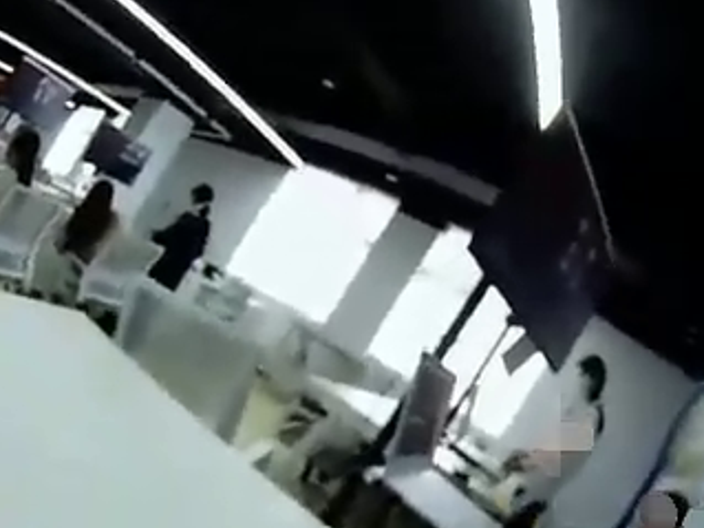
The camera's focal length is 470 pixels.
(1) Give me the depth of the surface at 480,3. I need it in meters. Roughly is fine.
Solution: The camera is 2.24 meters from the surface at 480,3.
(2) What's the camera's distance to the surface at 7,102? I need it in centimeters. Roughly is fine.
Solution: Around 241 centimeters.
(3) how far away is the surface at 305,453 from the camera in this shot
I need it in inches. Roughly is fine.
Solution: Roughly 78 inches from the viewpoint.
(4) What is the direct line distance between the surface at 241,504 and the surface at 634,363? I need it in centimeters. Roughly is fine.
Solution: ~415 centimeters
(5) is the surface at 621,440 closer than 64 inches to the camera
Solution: No.
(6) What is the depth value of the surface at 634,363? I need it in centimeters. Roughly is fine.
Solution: It's about 367 centimeters away.
